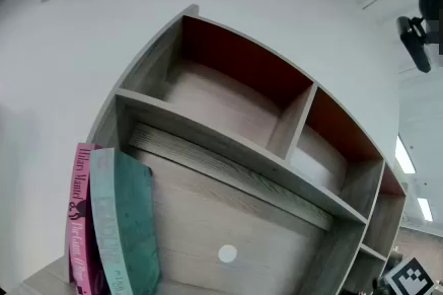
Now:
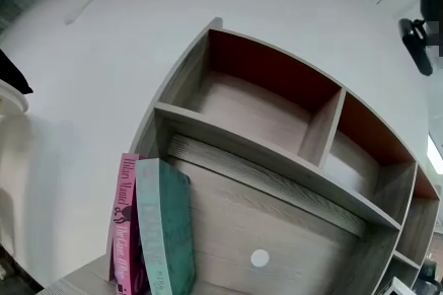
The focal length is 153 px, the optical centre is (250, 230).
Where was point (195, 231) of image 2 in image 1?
[158, 227]
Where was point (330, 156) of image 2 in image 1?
[298, 151]
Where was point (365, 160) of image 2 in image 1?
[333, 156]
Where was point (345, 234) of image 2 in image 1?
[312, 228]
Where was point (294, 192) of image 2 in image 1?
[261, 186]
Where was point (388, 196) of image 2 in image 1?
[355, 191]
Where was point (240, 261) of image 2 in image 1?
[207, 257]
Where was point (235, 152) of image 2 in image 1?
[200, 143]
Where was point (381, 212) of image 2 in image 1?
[348, 207]
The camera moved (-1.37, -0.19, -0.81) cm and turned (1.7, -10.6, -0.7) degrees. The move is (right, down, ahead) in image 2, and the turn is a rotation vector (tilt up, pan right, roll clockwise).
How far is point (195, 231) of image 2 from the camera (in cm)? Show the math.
Same point in image 1: (158, 227)
Lens distortion: too large to triangulate
Depth by eye: about 36.7 cm
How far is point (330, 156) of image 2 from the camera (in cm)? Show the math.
Same point in image 1: (298, 151)
Lens distortion: too large to triangulate
Depth by eye: about 38.1 cm
